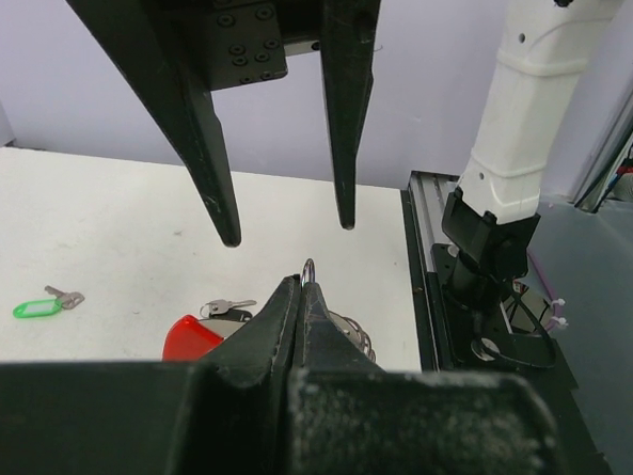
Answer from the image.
depth reading for pixel (560,188): 0.722 m.
point-to-point distance the black-headed key located at (228,306)–the green key located at (41,304): 0.206 m.
the green key located at (41,304)/pixel (122,171) farther from lens: Pixel (122,171).
the black-headed key located at (228,306) camera distance: 0.476 m.
pixel (606,431) distance from viewpoint: 0.390 m.
